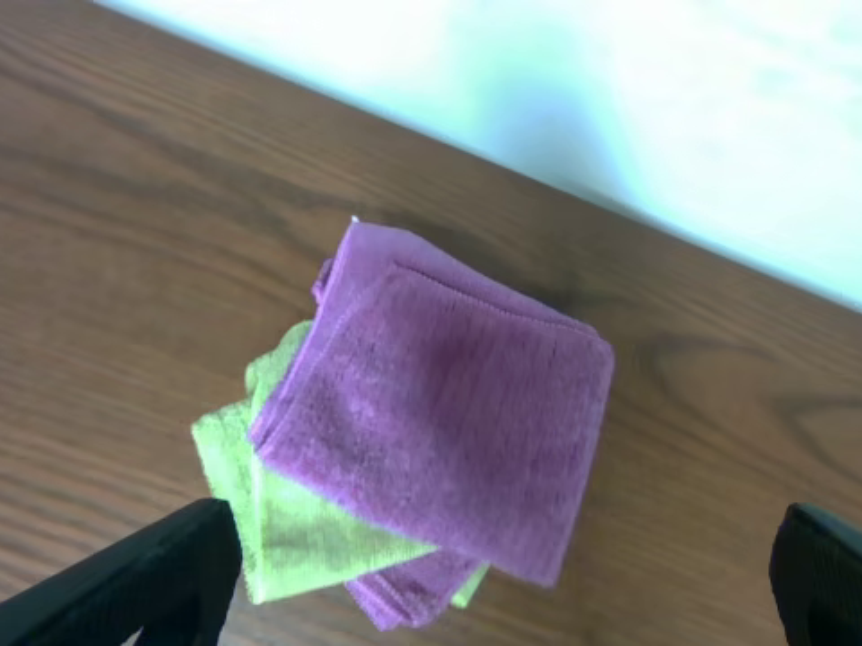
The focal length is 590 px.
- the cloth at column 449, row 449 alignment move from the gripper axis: Left: 22 mm and down: 92 mm.
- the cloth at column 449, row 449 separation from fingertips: 167 mm.
